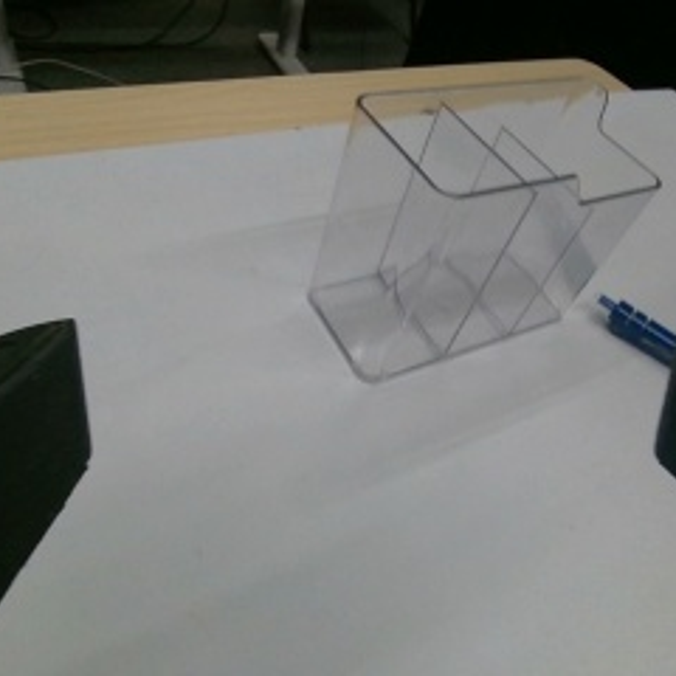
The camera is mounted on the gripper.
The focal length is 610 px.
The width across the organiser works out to 6 in.
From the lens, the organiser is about 8 in away.
